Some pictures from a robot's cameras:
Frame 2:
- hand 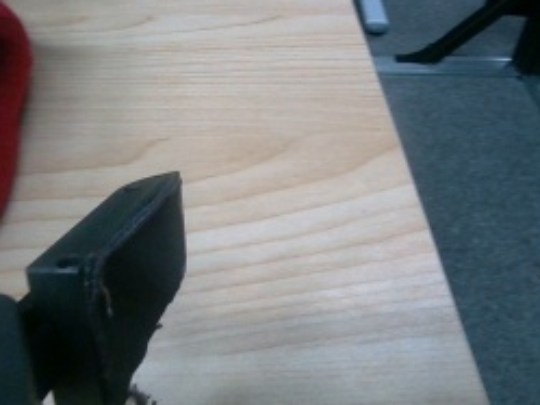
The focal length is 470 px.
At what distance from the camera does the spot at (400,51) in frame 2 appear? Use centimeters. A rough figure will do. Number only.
132
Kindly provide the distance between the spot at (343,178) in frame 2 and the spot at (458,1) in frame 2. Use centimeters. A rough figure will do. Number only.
166
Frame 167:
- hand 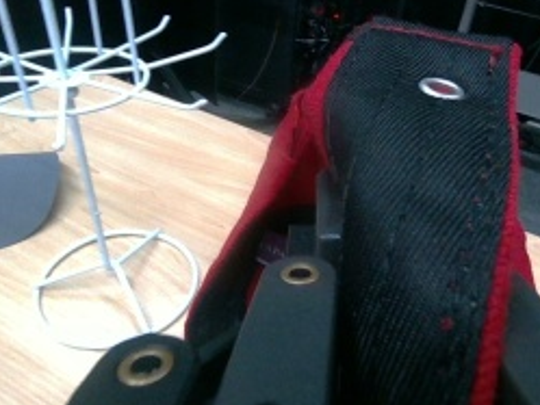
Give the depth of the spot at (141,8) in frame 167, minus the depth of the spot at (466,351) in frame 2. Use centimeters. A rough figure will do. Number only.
141
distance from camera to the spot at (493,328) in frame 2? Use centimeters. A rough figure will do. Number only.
78
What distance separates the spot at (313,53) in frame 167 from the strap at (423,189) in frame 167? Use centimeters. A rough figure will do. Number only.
198
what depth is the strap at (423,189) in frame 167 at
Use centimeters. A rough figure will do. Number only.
7
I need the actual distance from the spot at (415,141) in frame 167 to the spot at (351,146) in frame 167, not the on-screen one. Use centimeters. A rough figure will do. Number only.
1
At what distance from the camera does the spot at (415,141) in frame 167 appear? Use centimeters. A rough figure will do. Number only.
7
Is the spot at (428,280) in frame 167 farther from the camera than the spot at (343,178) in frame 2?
no
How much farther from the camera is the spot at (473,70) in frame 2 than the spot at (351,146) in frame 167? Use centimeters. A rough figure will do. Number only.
116
